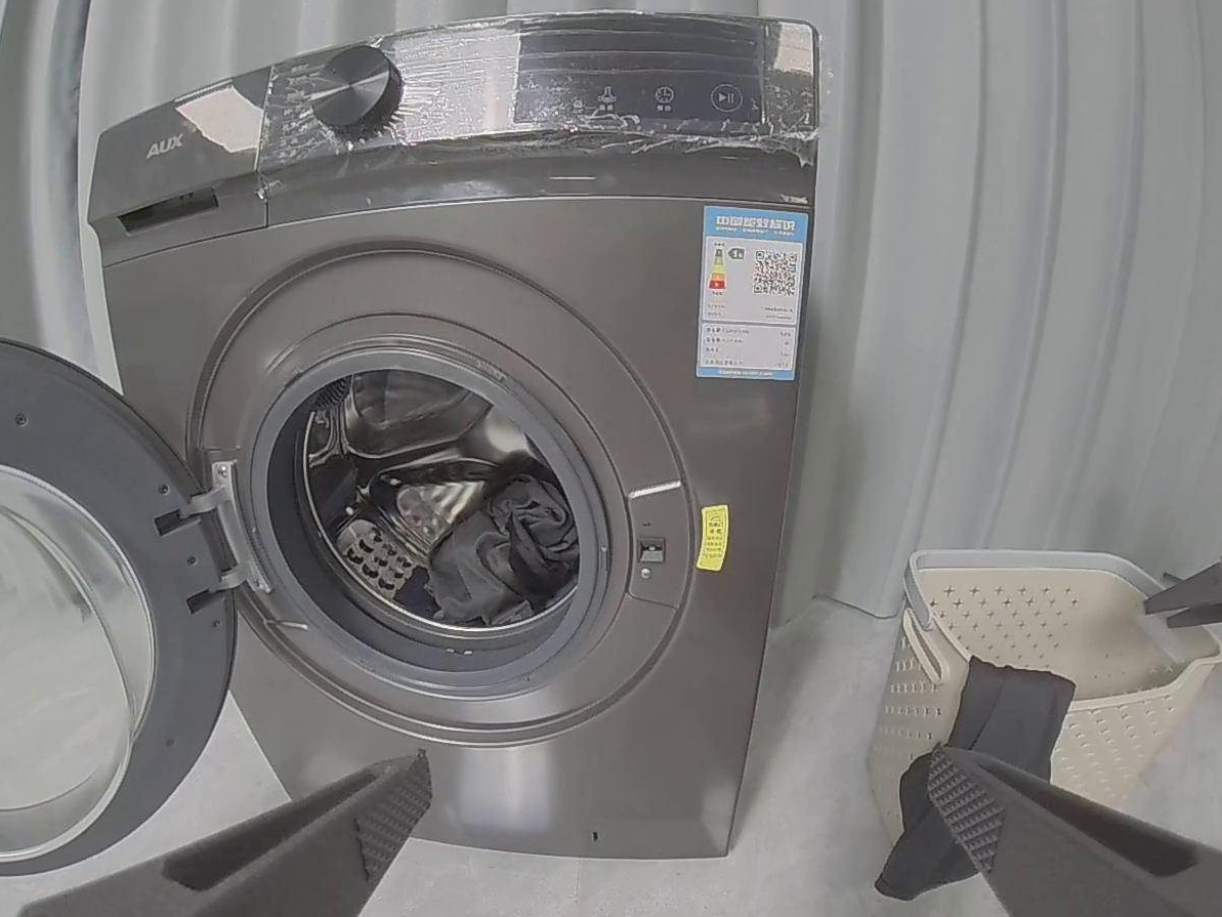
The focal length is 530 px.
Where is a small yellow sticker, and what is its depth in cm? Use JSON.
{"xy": [713, 534], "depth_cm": 39.8}
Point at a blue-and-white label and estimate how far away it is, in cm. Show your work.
Position in the image: (754, 294)
Endpoints: (748, 379), (756, 209)
Apparent size = √((756 - 748)² + (379 - 209)²) = 170 px
Real size ≈ 11.0 cm
Depth = focal length · real size / apparent size = 530 · 11.0 / 170 = 34.3 cm
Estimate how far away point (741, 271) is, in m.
0.324
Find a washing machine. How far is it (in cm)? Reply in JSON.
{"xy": [743, 651], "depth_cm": 44.6}
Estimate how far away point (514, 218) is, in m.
0.309
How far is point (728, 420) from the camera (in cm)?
36.5
